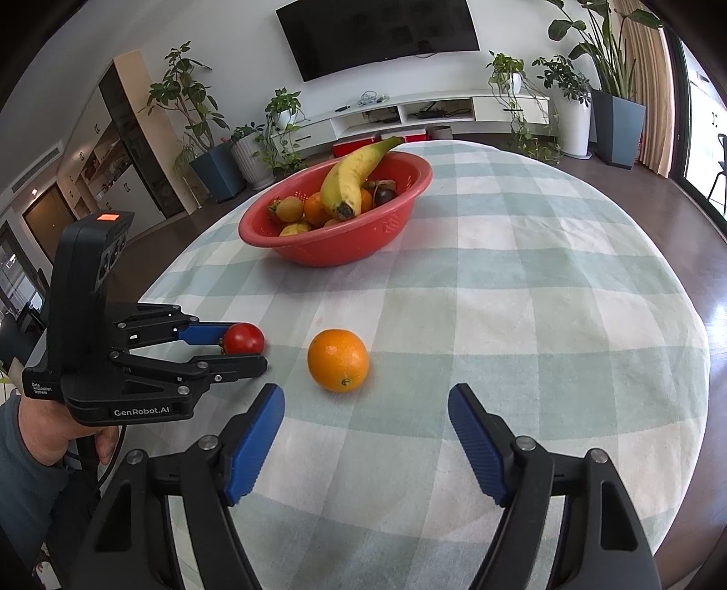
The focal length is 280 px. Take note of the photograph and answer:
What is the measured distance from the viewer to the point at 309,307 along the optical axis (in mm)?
224

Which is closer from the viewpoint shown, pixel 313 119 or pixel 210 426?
pixel 210 426

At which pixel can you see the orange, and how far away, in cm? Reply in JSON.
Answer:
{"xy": [338, 360], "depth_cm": 14.9}

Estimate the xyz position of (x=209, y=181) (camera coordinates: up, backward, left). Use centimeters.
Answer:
(124.1, -208.4, 143.8)

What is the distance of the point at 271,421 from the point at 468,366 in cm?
11.2

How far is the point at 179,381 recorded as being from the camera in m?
0.135

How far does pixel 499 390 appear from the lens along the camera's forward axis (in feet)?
0.454

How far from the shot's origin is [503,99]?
3.846 ft

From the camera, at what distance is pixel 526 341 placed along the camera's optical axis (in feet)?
0.496

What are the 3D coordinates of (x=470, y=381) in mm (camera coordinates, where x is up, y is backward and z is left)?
(-38, -148, -61)

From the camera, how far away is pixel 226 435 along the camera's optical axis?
0.077m

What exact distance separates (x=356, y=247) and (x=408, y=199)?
0.059 meters

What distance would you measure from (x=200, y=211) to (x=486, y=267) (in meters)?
3.100

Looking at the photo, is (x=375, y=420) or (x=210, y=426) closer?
(x=375, y=420)

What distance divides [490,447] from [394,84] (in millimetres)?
2316

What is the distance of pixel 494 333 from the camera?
0.162 metres

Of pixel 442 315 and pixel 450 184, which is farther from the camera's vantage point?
pixel 450 184

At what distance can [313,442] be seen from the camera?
0.149m
